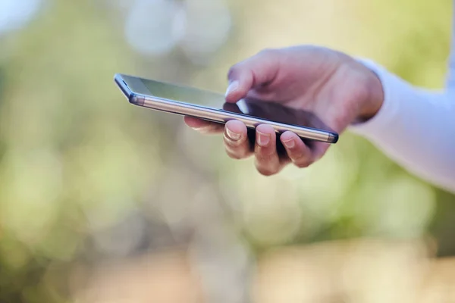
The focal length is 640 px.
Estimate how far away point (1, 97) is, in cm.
60.3
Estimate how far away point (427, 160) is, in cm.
49.6
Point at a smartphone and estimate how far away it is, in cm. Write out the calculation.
Pixel: (221, 108)
Edges: (117, 84), (337, 134)
Span in pixels = √((337 − 117)² + (134 − 84)²) = 226 px
Real span ≈ 14.3 cm
Distance from the camera = focal length × real span / span in pixels = 640 × 14.3 / 226 = 40.5 cm
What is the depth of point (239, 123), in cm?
39.1
